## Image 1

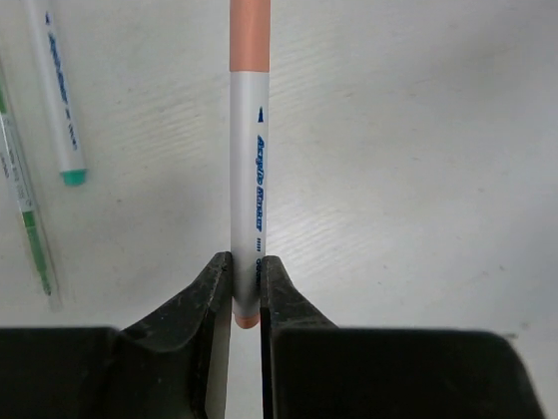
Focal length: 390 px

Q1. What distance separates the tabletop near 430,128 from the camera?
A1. 24.4cm

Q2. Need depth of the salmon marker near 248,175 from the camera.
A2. 12.9cm

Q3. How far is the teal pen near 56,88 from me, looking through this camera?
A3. 18.8cm

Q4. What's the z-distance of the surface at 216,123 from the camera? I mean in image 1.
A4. 21.5cm

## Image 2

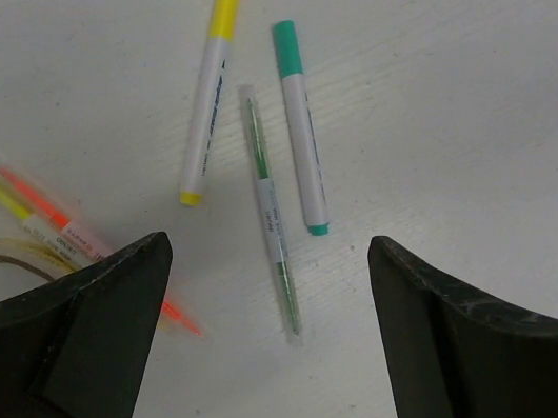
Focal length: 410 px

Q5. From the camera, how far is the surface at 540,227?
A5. 27.2cm

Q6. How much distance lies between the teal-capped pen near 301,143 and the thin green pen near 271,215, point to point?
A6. 4.5cm

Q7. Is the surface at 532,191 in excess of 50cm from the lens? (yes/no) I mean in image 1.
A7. no

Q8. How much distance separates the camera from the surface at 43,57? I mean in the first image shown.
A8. 18.5cm

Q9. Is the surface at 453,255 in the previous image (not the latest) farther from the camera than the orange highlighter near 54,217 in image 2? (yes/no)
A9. yes

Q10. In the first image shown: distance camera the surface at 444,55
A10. 24.1cm

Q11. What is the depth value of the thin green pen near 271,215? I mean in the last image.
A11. 23.8cm

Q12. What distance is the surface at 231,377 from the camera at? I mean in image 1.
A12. 23.2cm

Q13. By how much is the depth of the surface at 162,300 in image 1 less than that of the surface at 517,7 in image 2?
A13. 4.0cm

